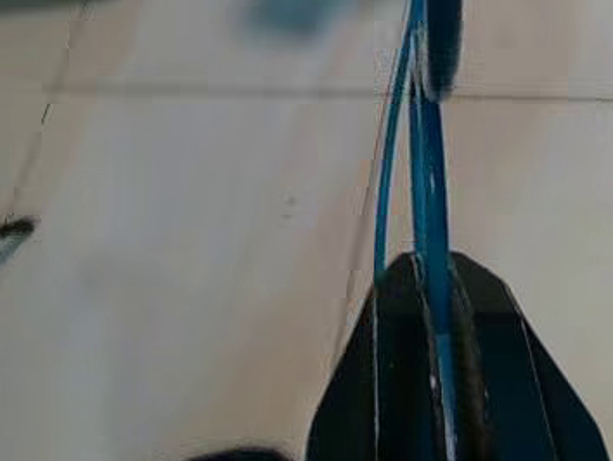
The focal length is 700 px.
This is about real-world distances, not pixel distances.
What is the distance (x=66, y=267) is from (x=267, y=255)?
0.33 metres

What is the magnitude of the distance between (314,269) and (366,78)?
26.3cm

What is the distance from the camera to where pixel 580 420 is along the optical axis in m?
0.07

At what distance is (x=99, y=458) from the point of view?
0.94m

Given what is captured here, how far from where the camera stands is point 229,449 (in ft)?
2.87

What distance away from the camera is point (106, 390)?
0.96 m

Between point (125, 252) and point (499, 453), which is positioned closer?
point (499, 453)

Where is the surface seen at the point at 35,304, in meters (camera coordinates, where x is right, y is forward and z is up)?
(-0.389, 1.054, -0.103)

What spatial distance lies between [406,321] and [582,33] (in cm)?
85.1

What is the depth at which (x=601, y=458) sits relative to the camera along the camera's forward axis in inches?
2.85

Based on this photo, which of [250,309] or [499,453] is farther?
[250,309]

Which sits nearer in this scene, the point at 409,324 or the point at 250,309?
the point at 409,324

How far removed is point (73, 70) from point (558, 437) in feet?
3.95

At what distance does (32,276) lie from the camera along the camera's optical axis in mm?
1073

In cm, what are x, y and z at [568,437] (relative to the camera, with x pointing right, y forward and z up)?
(2.8, 7.3, -2.2)

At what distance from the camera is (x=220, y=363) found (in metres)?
0.91

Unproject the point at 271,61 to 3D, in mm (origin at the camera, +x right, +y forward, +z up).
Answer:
(-52, 995, 243)

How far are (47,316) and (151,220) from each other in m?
0.20

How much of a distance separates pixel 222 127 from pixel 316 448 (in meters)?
0.95

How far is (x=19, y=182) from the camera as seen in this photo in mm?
1142

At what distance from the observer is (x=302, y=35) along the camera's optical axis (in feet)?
3.23
